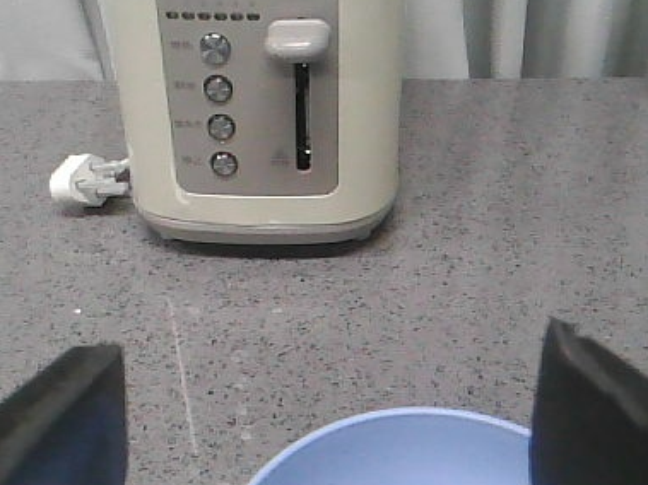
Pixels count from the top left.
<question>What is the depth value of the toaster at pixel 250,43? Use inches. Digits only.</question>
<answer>15.1</answer>
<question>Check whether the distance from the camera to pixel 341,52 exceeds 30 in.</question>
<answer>no</answer>
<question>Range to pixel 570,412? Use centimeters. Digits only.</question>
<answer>10.0</answer>
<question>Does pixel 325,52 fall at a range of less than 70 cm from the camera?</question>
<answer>yes</answer>
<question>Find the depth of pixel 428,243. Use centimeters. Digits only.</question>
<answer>47.3</answer>
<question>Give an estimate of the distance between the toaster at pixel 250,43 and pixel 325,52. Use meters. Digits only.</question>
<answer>0.039</answer>
